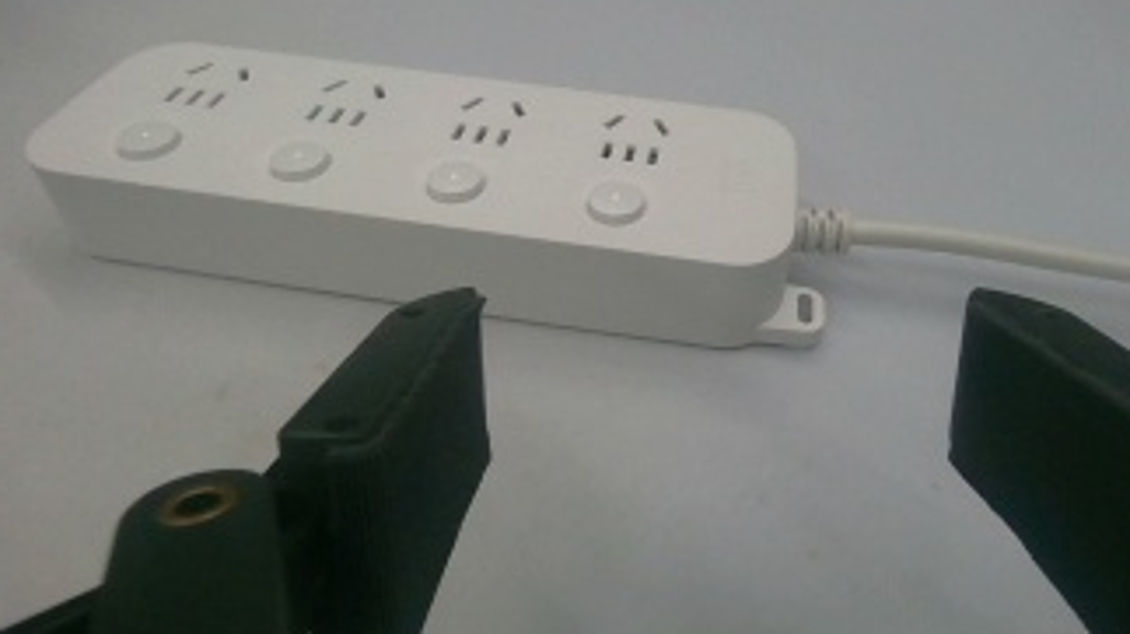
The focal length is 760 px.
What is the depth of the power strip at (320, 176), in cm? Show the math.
Actual span ≈ 20.2 cm
Endpoints: (33, 139), (793, 237)
Span in pixels = √((793 - 33)² + (237 - 139)²) = 766 px
Depth = focal length × actual span / span in pixels = 760 × 20.2 / 766 = 20.0 cm
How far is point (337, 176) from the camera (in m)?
0.197
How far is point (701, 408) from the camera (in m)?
0.191
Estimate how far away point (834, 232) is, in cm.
21.3
